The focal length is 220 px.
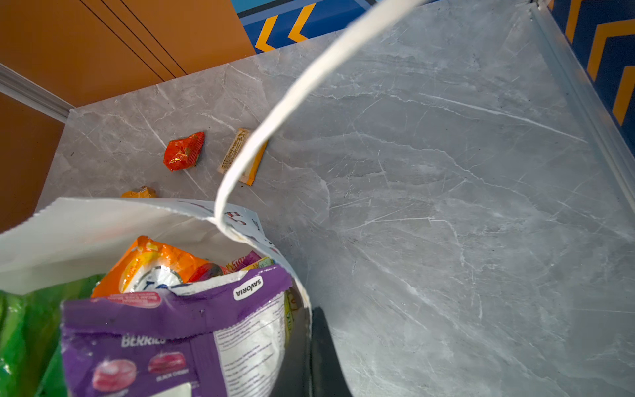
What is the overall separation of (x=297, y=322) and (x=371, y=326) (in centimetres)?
27.1

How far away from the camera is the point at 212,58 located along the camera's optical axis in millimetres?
555

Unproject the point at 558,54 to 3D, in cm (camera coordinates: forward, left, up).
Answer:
(37.4, -41.8, 21.6)

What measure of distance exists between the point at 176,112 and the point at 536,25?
73.5 centimetres

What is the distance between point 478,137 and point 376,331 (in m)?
0.312

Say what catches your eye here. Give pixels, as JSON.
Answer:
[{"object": "orange packet", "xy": [151, 261]}, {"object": "green packet", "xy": [21, 327]}, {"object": "purple packet", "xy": [172, 327]}]

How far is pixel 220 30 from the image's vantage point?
1.635 feet

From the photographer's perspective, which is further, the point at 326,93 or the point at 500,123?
the point at 326,93

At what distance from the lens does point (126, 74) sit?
58.2 cm

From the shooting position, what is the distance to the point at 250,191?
1.370ft

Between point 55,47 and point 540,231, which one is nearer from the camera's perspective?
point 540,231

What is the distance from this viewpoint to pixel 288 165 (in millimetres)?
415

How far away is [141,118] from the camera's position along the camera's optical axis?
56.1 cm

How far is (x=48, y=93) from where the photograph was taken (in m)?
0.616

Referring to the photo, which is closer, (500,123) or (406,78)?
(500,123)

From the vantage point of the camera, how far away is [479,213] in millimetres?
316

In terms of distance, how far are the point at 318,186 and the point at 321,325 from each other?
31.1 centimetres

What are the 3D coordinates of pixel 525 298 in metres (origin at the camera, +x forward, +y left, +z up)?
(0.275, -0.266, -0.123)
